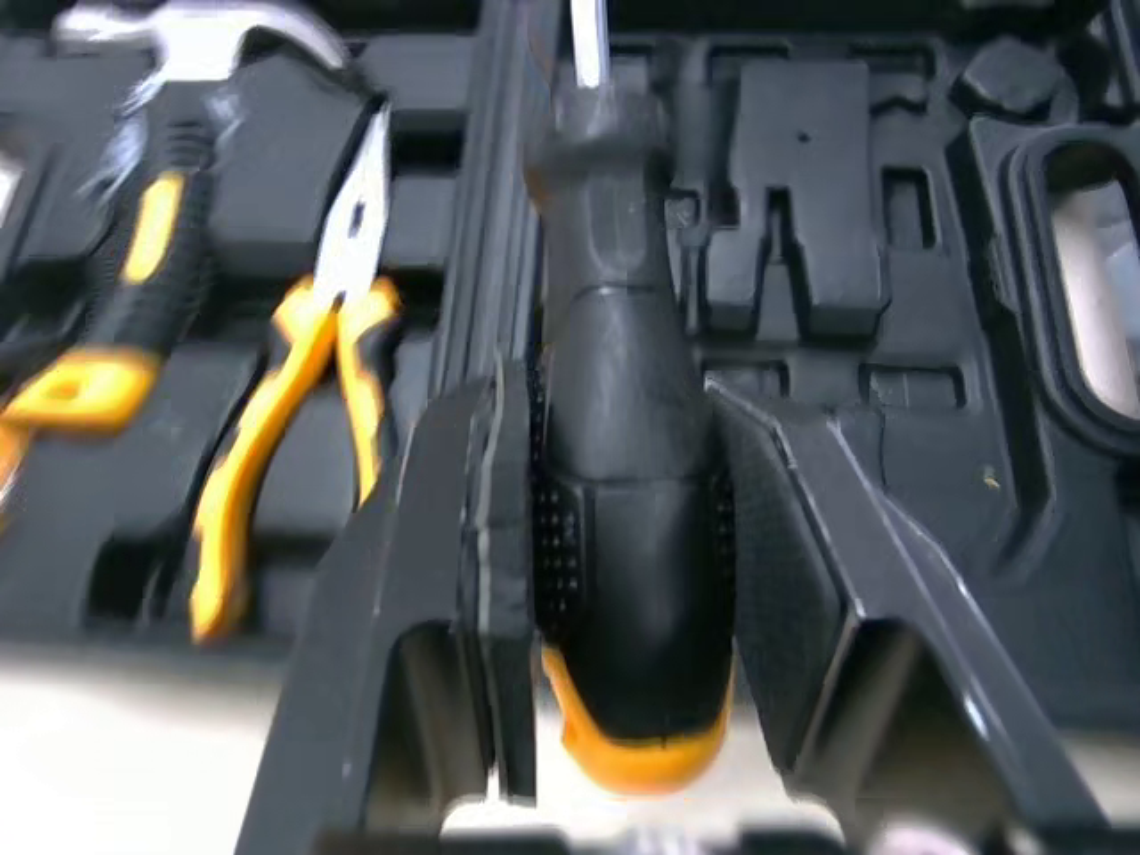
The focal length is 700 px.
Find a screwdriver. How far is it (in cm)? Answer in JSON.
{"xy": [613, 358], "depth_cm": 8.2}
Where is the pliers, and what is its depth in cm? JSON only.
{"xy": [303, 390], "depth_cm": 18.6}
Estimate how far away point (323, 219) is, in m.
0.21
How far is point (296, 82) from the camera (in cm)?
22.9
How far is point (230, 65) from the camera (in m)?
0.23
